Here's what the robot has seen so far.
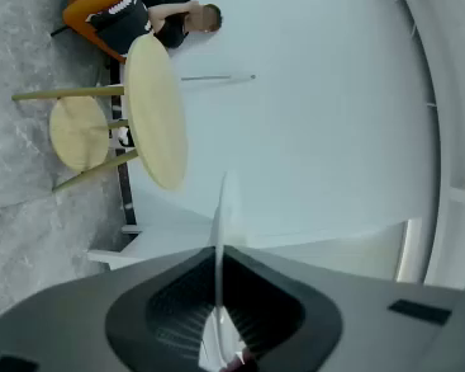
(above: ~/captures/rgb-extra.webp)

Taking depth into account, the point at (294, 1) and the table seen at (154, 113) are 56 in apart.
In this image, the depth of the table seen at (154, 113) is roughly 21 in.
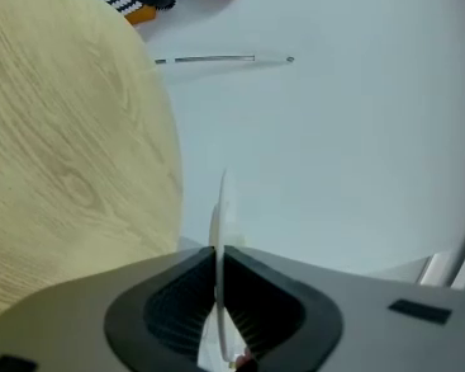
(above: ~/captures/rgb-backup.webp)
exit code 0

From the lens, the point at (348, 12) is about 23 in away.
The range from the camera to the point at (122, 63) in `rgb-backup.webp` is 10 in.
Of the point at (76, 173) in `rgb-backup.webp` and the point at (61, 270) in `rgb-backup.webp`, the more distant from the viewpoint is the point at (76, 173) in `rgb-backup.webp`.
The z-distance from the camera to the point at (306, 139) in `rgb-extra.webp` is 48 in.
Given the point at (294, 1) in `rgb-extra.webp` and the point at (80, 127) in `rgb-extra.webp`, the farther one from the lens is the point at (294, 1) in `rgb-extra.webp`.
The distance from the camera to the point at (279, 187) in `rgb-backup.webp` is 35 in.
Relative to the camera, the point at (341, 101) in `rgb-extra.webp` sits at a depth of 45 in.
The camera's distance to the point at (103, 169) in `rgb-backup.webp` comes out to 9 in.
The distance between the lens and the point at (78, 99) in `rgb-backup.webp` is 7 in.
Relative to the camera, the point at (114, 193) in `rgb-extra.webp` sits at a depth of 49 in.
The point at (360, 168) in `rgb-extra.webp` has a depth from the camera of 49 in.
